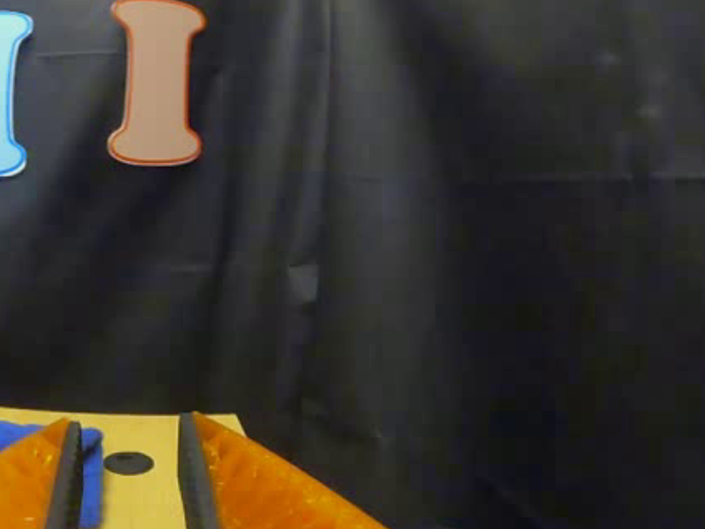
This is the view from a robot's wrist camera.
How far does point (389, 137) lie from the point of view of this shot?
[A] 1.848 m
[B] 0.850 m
B
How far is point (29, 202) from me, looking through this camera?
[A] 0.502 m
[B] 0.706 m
B
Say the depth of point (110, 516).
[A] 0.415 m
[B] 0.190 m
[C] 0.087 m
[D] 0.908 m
A
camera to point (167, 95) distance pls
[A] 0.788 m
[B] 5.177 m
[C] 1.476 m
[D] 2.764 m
A
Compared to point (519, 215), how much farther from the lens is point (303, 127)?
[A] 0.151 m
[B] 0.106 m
A
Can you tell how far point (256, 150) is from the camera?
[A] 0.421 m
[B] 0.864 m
B
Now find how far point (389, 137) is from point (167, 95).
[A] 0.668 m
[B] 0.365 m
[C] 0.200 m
B
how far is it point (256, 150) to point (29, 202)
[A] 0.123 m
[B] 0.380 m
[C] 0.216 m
B
